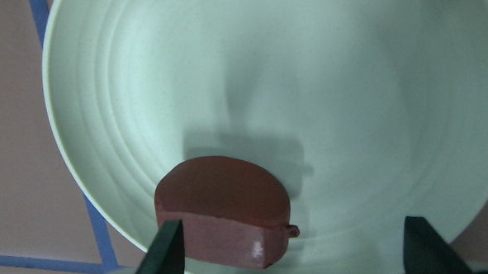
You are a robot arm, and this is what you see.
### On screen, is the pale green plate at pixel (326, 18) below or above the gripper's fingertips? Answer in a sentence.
The pale green plate at pixel (326, 18) appears above the gripper's fingertips in the 2D image.

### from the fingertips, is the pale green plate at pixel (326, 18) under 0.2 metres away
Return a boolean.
true

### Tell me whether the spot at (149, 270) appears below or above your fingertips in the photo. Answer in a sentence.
The spot at (149, 270) appears below the fingertips in the photo.

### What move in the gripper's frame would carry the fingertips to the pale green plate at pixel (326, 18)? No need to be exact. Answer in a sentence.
In the end effector's own frame, reaching the pale green plate at pixel (326, 18) takes a move of 1 centimetre right, 9 centimetres up and 1 centimetre forward.

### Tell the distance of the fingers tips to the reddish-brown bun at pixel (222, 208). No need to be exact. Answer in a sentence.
The Euclidean distance from the gripper fingertips to the reddish-brown bun at pixel (222, 208) is 3 centimetres.

